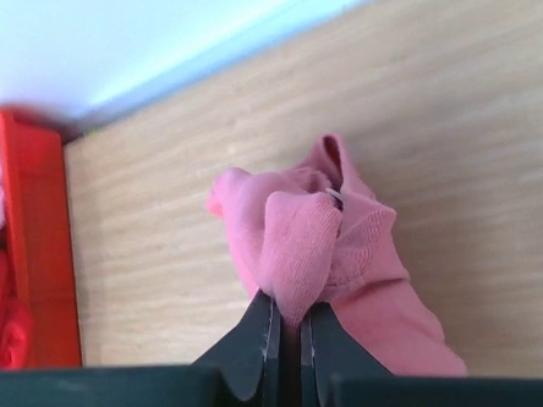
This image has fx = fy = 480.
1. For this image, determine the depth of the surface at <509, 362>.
292 mm, roughly.
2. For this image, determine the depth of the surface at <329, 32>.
390 mm, roughly.
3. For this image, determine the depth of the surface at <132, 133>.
542 mm, roughly.
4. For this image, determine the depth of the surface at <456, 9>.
327 mm, roughly.
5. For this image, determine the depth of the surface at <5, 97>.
523 mm, roughly.
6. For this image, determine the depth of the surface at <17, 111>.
562 mm, roughly.
